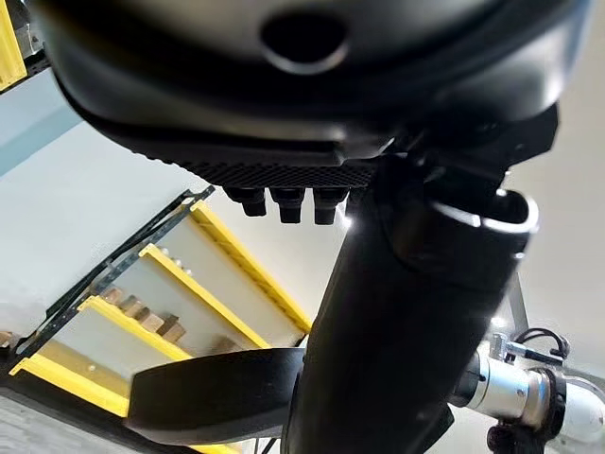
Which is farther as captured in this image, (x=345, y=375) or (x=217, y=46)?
(x=345, y=375)

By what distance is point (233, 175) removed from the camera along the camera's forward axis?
85 millimetres

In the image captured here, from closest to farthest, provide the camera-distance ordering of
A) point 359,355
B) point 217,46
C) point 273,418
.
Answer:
1. point 217,46
2. point 359,355
3. point 273,418

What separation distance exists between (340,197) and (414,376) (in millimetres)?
77

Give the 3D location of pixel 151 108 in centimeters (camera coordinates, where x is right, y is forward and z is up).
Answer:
(-3.1, 5.6, 2.5)

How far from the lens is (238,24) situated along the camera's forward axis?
0.044 m

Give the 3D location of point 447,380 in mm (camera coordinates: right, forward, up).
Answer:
(38, 82, -40)

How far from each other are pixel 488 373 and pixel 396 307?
296mm

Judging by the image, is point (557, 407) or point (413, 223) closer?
point (413, 223)

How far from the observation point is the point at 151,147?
65 millimetres

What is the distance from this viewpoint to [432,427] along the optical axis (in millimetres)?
90

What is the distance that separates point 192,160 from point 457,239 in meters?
0.065

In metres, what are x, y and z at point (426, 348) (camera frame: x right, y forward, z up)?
(0.031, 0.079, -0.030)

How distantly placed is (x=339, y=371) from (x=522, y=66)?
0.085 metres

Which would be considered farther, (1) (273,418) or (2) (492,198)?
(1) (273,418)

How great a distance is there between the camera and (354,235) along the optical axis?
82mm

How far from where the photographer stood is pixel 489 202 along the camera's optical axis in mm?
65

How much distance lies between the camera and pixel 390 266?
0.236 ft

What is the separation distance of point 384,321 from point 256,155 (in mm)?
54

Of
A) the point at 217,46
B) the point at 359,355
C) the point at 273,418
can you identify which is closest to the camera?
the point at 217,46

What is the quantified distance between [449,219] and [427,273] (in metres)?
0.014

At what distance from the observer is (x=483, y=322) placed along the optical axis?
0.248 ft

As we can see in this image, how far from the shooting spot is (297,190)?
0.136m
